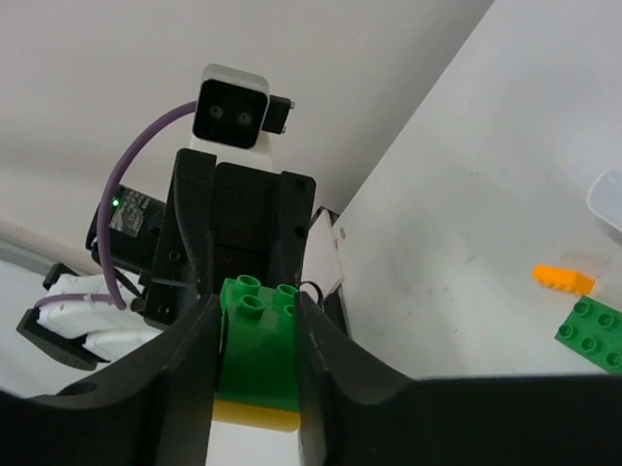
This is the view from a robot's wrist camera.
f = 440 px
- Would cropping away the right half of this picture keep the orange curved lego seen at column 565, row 279 in view?
(A) no (B) yes
- (A) no
- To put the orange curved lego seen at column 565, row 279 at the image centre by sliding the object itself, should it move left or right?
(A) right (B) left
- (B) left
- If the rule is 'grab the green brick seen at column 260, row 358 unless it is farther from the camera than the orange curved lego seen at column 565, row 279', should the green brick seen at column 260, row 358 be grabbed?
(A) no (B) yes
- (B) yes
- Would the green brick seen at column 260, row 358 need a longer hook than the orange curved lego seen at column 565, row 279 to pull it in to the camera?
(A) yes (B) no
- (B) no
